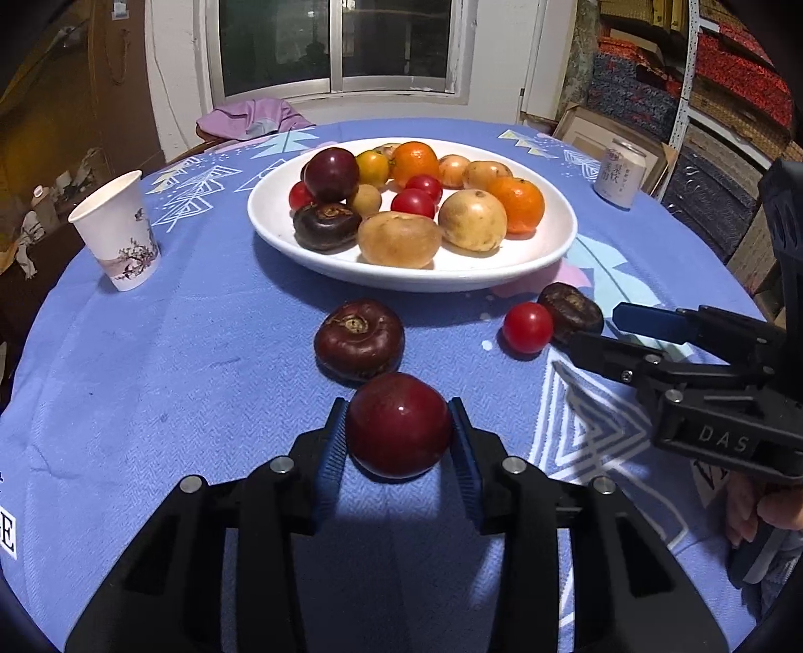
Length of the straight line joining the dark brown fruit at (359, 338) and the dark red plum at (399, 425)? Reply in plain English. Just about 5.1 cm.
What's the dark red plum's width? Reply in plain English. About 3.9 cm, judging by the image.
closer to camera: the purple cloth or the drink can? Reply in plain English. That's the drink can.
